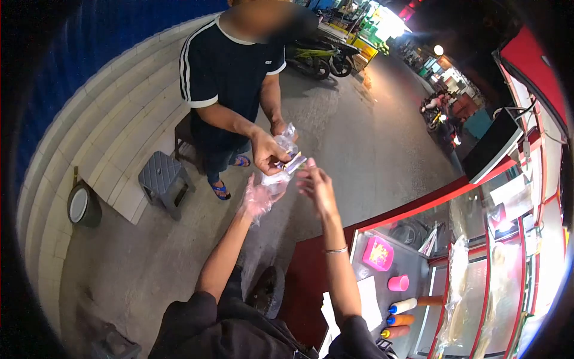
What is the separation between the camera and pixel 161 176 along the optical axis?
949 millimetres

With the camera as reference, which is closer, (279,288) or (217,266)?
(217,266)

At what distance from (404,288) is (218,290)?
2.434ft

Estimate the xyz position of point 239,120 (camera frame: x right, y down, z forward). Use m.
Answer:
(-0.155, -0.188, 0.485)

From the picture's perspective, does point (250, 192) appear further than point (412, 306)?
No

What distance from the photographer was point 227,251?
0.436 metres

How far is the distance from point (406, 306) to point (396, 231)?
1495 millimetres

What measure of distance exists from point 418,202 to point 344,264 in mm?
316

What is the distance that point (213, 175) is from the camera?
146.5 cm

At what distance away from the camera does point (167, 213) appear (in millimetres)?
1190

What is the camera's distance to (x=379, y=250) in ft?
2.428

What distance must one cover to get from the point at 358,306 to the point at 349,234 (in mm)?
391

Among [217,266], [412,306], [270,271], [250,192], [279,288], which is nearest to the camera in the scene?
[217,266]

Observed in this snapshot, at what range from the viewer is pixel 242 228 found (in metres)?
0.498

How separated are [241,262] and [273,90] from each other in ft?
3.966

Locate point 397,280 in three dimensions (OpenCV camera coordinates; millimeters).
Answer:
(449, 411, 631)

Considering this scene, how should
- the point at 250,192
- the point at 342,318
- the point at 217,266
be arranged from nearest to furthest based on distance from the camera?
the point at 342,318 → the point at 217,266 → the point at 250,192

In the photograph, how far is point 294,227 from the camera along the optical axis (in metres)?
1.688

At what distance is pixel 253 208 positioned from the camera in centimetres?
52.3

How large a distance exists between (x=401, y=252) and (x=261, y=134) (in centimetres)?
85.8

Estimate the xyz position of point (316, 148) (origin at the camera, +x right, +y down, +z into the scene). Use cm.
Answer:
(28.4, -46.6, 225.4)

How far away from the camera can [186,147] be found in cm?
143.0
